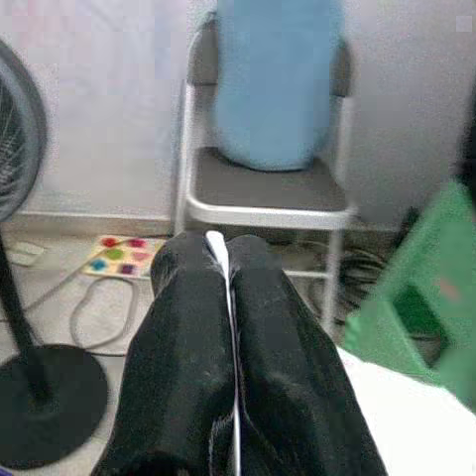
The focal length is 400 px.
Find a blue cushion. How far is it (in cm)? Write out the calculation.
Position in the image: (278, 80)
Edge pixels: (218, 83), (332, 86)
Apparent size = √((332 − 218)² + (86 − 83)²) = 114 px
Real size ≈ 25.9 cm
Distance from the camera = focal length × real size ÷ apparent size = 400 × 25.9 ÷ 114 = 90.9 cm
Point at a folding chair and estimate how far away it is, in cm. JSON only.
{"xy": [266, 193], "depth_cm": 85.4}
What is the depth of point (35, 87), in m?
0.44
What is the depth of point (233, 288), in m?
0.08
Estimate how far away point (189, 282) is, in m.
0.07
